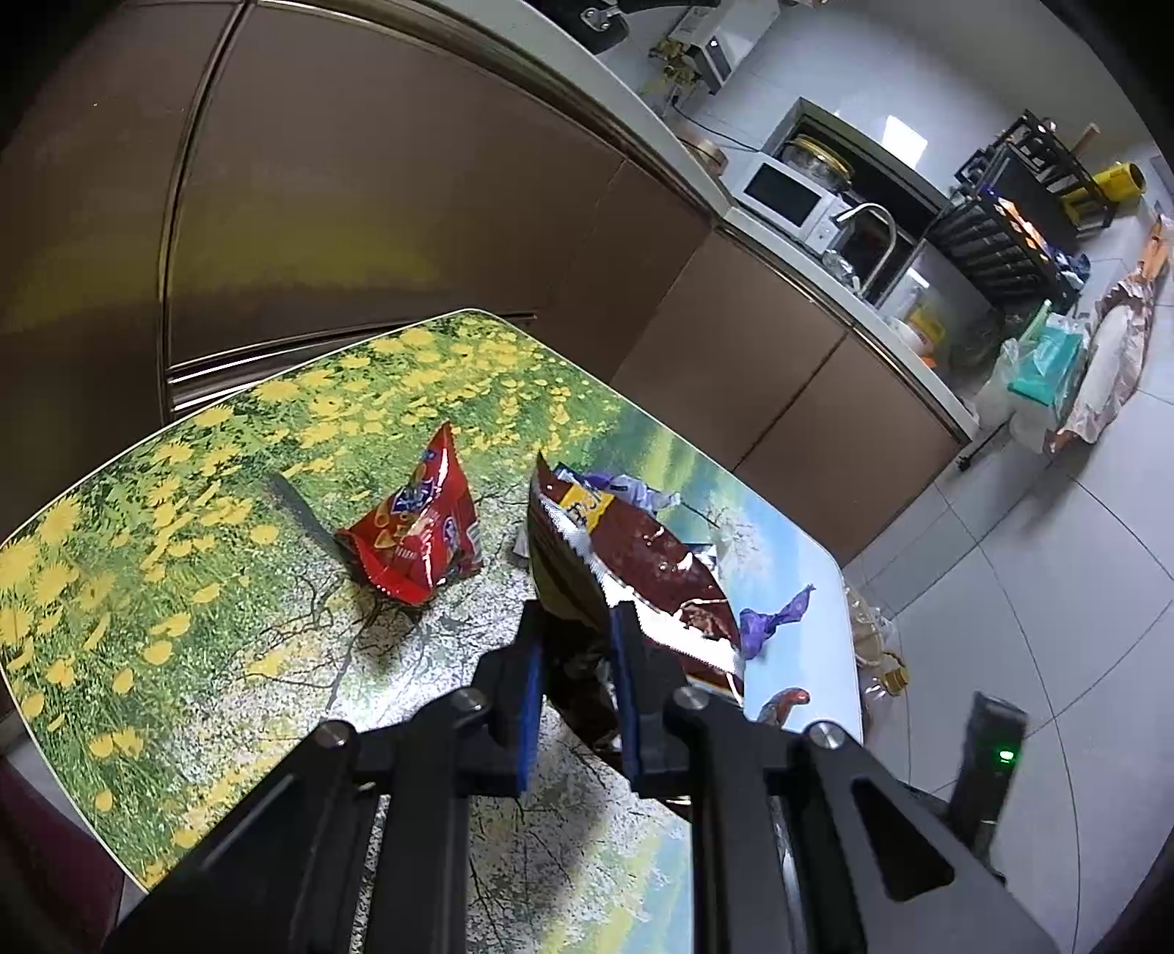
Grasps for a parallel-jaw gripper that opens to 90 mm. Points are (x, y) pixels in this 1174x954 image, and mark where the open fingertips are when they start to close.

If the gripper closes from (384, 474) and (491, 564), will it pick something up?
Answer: Yes

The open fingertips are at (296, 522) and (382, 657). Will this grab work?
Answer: No

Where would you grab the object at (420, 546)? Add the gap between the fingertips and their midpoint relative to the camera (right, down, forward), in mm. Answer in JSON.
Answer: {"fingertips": [[362, 474], [500, 569]], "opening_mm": 88, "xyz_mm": [-77, 14, 219]}

